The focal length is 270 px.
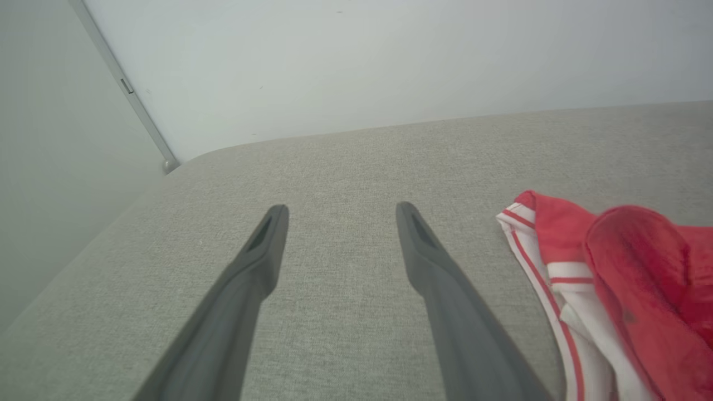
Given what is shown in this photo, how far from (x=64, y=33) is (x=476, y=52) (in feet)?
2.769

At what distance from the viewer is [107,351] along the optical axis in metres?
0.192

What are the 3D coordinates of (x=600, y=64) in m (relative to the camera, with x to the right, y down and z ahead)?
(0.484, -0.251, 0.519)

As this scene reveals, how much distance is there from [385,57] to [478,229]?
46.5cm

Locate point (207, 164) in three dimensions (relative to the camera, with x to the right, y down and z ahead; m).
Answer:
(-0.242, -0.043, 0.440)

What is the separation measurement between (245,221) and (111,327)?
13.5 centimetres

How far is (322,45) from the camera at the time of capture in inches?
22.37

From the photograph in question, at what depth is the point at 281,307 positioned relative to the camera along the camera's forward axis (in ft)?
0.643

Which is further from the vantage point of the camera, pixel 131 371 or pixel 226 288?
pixel 131 371

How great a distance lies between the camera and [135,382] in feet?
0.561

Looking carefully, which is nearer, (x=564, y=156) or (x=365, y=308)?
(x=365, y=308)

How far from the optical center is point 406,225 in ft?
0.303

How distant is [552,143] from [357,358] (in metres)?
0.308

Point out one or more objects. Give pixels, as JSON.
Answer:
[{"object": "garment", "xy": [624, 278]}]

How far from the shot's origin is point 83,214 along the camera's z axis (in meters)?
0.552

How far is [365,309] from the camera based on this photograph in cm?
18.4

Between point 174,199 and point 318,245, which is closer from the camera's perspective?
point 318,245

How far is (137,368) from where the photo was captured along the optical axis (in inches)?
7.00
